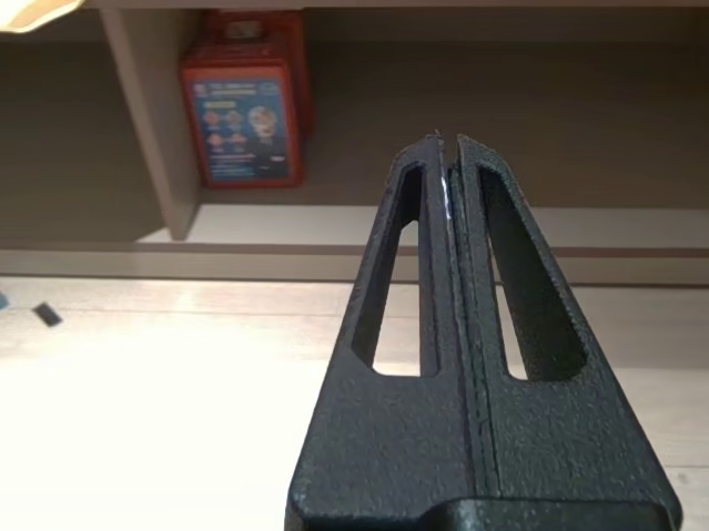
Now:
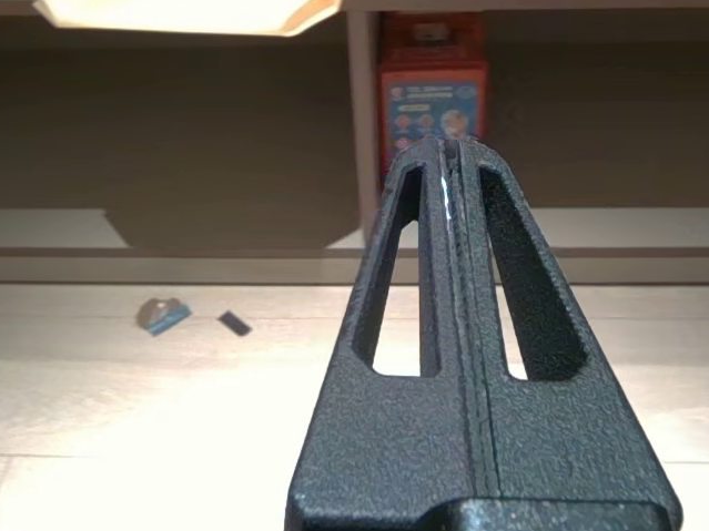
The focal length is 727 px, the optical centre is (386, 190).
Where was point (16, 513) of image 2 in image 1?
out of view
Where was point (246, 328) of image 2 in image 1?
[57, 319]
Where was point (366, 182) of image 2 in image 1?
[161, 178]
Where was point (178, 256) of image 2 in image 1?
out of view
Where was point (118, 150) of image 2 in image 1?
out of view
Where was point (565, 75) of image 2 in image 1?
[417, 75]
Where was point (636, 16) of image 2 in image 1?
[494, 16]
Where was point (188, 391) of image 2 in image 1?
out of view
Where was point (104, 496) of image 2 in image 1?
out of view
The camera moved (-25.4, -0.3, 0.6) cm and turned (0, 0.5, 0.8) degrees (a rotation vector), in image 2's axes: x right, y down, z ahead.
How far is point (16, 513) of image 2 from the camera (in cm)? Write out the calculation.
In image 1: out of view, so can't triangulate
Depth ≈ 75.1 cm
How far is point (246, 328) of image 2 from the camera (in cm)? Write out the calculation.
In image 1: (57, 319)
Lens distortion: small
With the camera's turn undone = (57, 319) rotated by (0, -0.5, -0.8) degrees = (51, 324)
Parallax in x = 51 - 246 = -195 px
Pixels from centre = 51 - 386 = -335 px
Depth = (focal length * move right - pixels from centre * move ahead) / parallax = (727 * (-25.4) - (-335) * 0.6) / (-195) = (-18465.8 - (-201)) / (-195) = -18264.8 / (-195) = 93.7 cm
